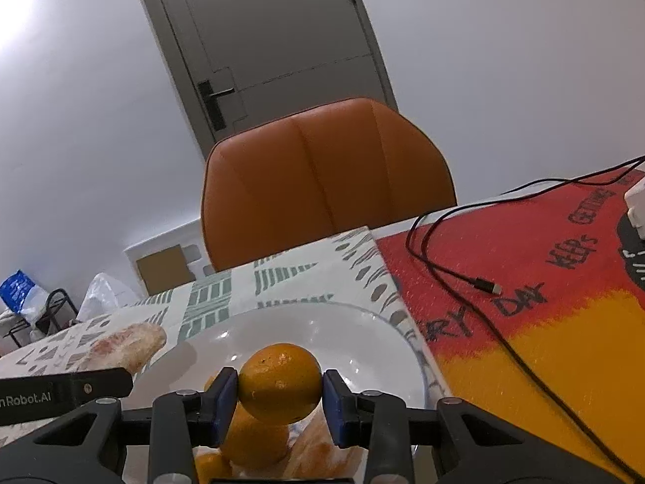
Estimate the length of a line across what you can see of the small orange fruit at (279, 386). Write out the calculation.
True size ≈ 3.1 cm
Edge pixels: (279, 343), (279, 424)
Size in the image = 424 - 343 = 81 px
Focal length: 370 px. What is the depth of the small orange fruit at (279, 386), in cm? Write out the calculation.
Distance = focal length · true size / size in the image = 370 · 3.1 / 81 = 14.2 cm
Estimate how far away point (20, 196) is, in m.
1.534
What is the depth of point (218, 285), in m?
0.450
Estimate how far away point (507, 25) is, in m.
0.550
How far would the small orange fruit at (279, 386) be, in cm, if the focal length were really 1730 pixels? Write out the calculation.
Distance = focal length · true size / size in the image = 1730 · 3.1 / 81 = 66.2 cm
